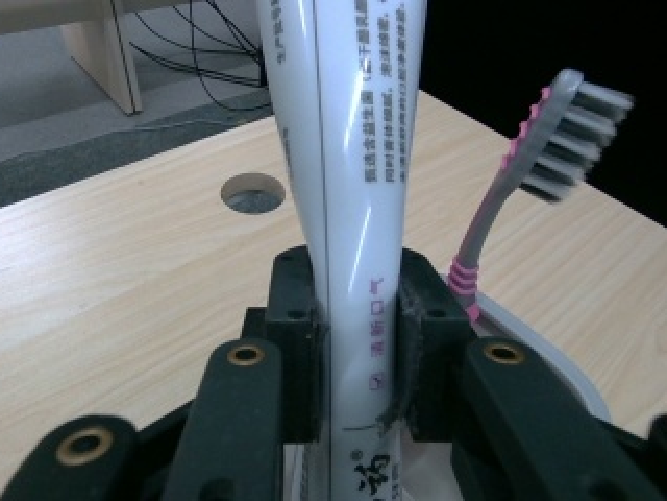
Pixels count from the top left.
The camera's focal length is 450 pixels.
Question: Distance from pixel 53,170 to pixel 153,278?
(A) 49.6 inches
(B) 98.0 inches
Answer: A

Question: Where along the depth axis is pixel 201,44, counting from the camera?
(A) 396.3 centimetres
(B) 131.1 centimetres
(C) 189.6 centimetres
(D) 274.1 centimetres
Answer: C

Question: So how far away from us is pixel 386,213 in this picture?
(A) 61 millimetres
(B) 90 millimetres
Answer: B

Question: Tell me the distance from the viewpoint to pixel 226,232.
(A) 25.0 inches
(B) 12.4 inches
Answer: B

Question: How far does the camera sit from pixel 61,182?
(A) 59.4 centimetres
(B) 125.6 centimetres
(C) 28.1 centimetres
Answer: B

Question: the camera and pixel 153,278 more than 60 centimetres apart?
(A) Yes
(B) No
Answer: B

